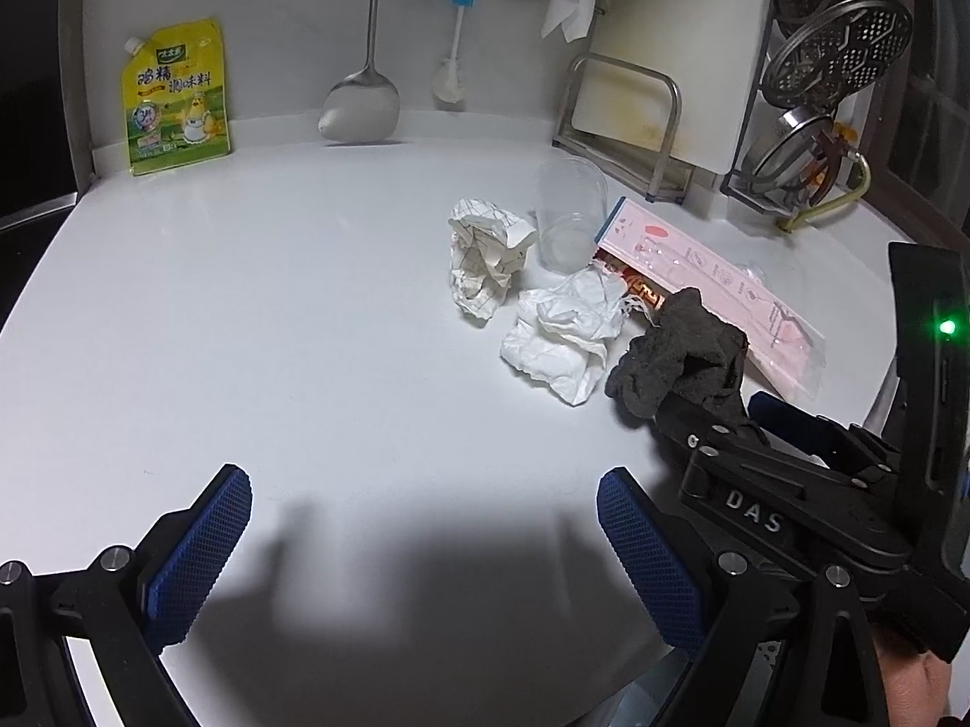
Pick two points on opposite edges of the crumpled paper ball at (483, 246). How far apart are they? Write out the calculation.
True size ≈ 6.0 cm
Edges: (456, 304), (501, 209)
Size in the image = √((501 - 456)² + (304 - 209)²) = 105 px
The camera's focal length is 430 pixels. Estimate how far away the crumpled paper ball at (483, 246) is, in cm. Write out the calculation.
Depth = focal length · true size / size in the image = 430 · 6.0 / 105 = 24.6 cm
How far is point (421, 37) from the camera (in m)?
0.46
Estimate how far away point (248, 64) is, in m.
0.40
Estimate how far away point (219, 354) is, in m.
0.20
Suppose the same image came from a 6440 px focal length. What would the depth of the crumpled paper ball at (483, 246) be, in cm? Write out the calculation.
Depth = focal length · true size / size in the image = 6440 · 6.0 / 105 = 368.0 cm
